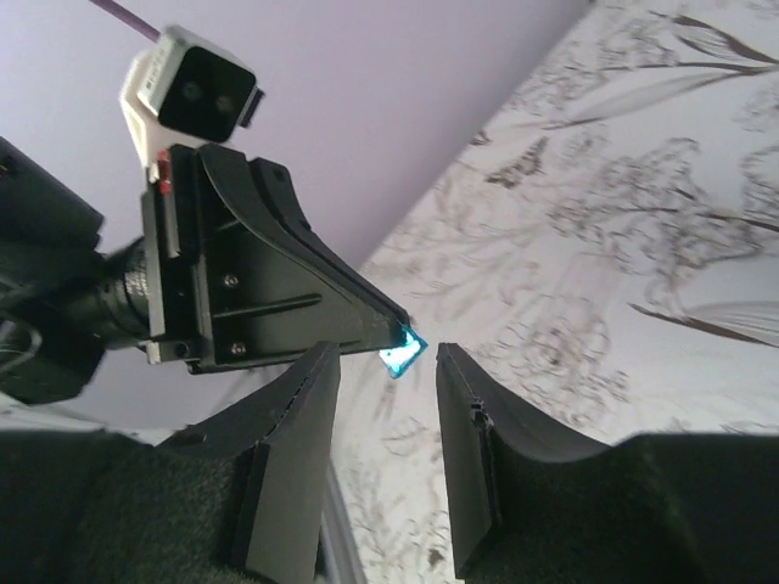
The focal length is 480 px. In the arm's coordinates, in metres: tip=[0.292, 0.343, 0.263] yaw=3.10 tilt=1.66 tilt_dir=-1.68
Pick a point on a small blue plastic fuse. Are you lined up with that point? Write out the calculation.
Small blue plastic fuse: at (398, 358)
Where the gripper would land if it went straight down: (668, 561)
Offset right in the picture ≈ -0.013 m
Offset up in the picture ≈ 0.020 m
Picture right, in the arm's axes = (cos(yaw), sin(yaw)) = (cos(3.10), sin(3.10)) = (-0.999, 0.042)
Picture up, in the arm's axes = (-sin(yaw), cos(yaw)) = (-0.042, -0.999)
Move = offset right × picture right + offset up × picture up = -0.013 × (-0.999, 0.042) + 0.020 × (-0.042, -0.999) = (0.012, -0.021) m
Goal = tip + move = (0.292, 0.343) + (0.012, -0.021) = (0.304, 0.322) m
Length of the move = √(0.012² + (-0.021)²) = 0.024 m
Lined up (within 0.02 m)? 0.024 ≥ 0.02, so no
